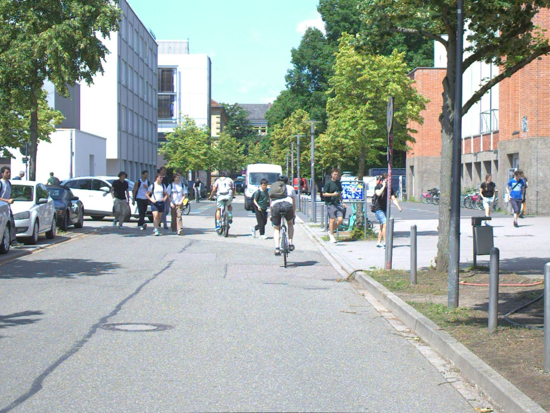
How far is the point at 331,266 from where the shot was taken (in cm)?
2240

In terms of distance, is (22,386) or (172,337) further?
(172,337)

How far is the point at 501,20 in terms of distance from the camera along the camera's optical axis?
1894cm

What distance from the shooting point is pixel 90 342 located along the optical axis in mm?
11230

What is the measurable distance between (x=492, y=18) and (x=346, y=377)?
9520 millimetres

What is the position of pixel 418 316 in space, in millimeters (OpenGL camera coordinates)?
(1549, -1180, -12741)

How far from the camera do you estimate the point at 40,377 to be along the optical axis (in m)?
9.26

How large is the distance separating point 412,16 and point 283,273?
5.43 m

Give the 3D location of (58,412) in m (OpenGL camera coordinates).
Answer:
(-1.44, -1.36, -7.85)

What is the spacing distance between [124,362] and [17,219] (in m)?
14.1

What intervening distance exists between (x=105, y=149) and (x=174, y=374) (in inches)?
2794

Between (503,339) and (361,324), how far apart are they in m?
2.98

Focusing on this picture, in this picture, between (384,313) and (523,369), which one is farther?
(384,313)

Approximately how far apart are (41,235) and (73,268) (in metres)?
6.54

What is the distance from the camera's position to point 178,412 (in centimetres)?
787

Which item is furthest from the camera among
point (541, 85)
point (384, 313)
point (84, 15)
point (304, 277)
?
point (541, 85)

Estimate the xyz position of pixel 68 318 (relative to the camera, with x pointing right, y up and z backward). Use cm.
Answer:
(-233, -125, -1326)

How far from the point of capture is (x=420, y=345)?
1128cm

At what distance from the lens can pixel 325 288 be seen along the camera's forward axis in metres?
17.7

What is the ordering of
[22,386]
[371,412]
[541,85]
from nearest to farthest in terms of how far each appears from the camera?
[371,412] < [22,386] < [541,85]

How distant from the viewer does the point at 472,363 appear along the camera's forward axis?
9.40m

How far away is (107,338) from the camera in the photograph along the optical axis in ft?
37.9

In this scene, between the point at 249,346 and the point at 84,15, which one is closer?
the point at 249,346
